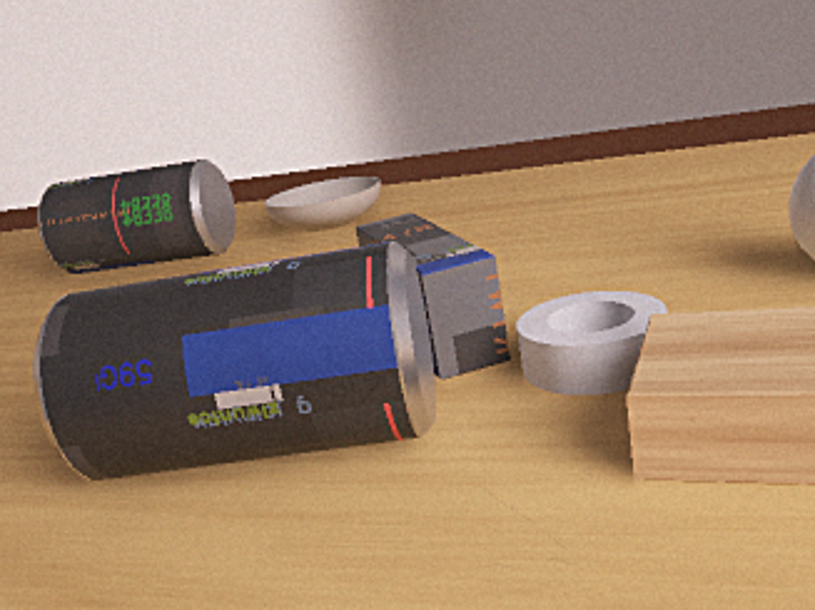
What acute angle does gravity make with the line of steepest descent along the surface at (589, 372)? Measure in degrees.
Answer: About 0°
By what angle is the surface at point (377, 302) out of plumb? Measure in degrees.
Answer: About 43°
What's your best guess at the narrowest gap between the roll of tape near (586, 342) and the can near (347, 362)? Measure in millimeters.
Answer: About 33 millimeters
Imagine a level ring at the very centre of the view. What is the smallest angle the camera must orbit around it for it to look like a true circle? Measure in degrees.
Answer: About 72°
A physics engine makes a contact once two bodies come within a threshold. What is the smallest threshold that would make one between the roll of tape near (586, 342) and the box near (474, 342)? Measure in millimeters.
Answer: About 7 millimeters
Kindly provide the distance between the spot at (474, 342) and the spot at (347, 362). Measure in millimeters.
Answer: About 88 millimeters
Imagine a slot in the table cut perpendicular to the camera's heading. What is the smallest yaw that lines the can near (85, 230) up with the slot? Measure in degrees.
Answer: About 10°
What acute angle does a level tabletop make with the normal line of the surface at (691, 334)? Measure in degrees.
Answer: About 90°
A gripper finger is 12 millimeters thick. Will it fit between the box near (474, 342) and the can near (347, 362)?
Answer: No
